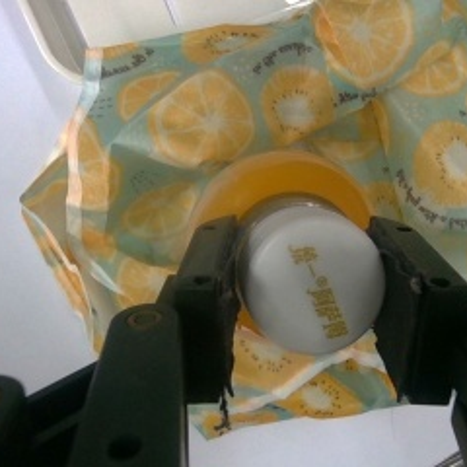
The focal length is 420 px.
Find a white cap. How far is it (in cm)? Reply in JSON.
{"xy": [310, 271], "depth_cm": 8.9}
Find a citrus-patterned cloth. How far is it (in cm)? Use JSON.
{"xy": [419, 90], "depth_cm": 22.7}
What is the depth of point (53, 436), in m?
0.062
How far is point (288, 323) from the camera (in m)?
0.089
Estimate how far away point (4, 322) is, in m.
0.262
